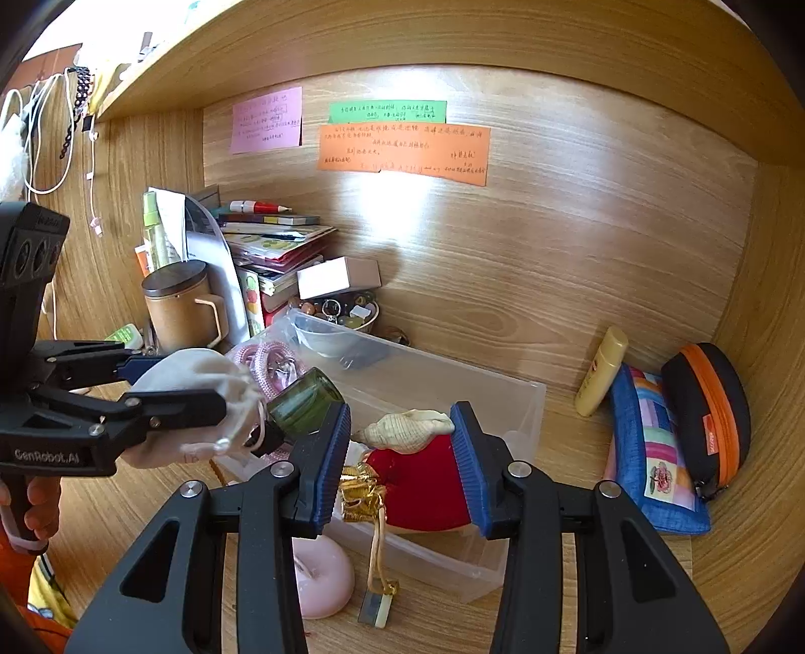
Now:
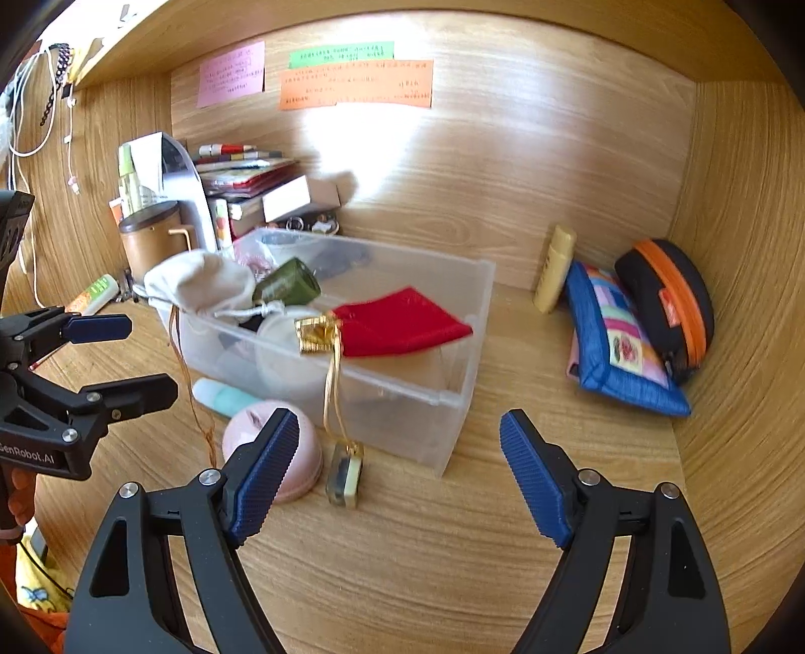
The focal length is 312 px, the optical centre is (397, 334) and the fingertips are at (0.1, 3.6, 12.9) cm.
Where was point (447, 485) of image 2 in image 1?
[470, 610]
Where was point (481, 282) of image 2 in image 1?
[528, 403]
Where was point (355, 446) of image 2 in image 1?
[390, 586]
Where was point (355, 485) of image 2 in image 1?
[386, 618]
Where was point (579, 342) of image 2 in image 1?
[617, 465]
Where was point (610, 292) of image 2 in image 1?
[653, 406]
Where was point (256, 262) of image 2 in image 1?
[283, 351]
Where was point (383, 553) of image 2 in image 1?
out of view
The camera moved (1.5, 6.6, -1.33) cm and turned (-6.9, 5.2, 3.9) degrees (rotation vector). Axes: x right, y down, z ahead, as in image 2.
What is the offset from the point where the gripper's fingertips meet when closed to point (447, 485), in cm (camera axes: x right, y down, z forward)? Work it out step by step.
Match in image 1: (470, 610)
Lens distortion: too large to triangulate
Depth by eye ≈ 18.0 cm
Right of the camera ≈ 3.1 cm
Down from the camera ≈ 9.6 cm
From the fingertips = (right, down, depth) - fingertips = (3.1, 9.6, 18.0) - (0.1, 3.6, 12.9) = (3.0, 6.0, 5.1) cm
Would the fingertips close on that exact spot? no
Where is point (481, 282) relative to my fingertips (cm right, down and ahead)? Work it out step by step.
Match in image 1: (528, 403)
Lens distortion: too large to triangulate
Depth by eye ≈ 26.4 cm
Right of the camera ≈ 7.3 cm
Down from the camera ≈ -4.5 cm
From the fingertips = (right, down, depth) - fingertips = (7.3, -4.5, 26.4) - (0.1, 3.6, 12.9) = (7.2, -8.1, 13.5) cm
Would the fingertips close on that exact spot? no
